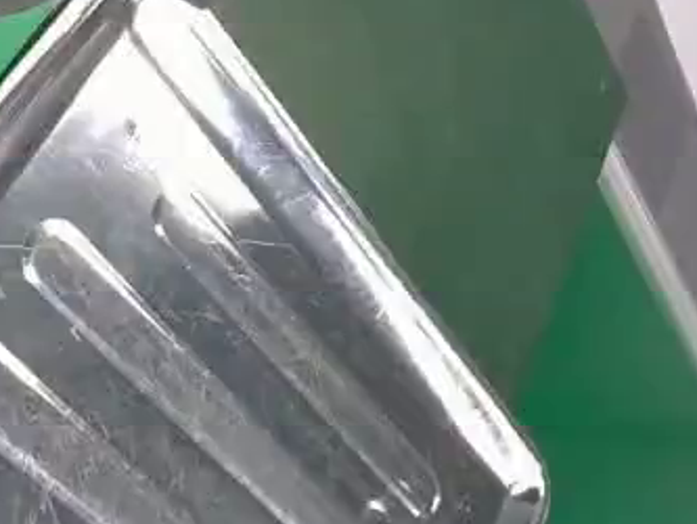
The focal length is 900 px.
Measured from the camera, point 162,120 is 29 centimetres away.
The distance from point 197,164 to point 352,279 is 8 centimetres.
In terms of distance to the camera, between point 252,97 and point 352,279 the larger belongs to point 352,279.
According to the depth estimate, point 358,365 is 36 centimetres from the camera.
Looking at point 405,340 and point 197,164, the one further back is point 405,340.
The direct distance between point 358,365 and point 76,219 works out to 14 centimetres.
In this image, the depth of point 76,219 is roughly 26 centimetres.
